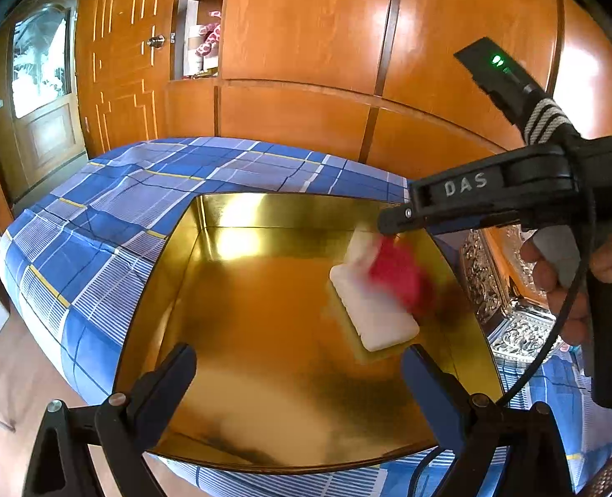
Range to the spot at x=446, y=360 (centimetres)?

20.2 centimetres

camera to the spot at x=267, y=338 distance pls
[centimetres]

21.0 centimetres

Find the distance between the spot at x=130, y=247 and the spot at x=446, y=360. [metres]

0.382 metres

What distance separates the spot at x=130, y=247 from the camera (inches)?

10.7 inches

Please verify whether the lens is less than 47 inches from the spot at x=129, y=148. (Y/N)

Y

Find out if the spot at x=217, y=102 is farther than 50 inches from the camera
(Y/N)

N

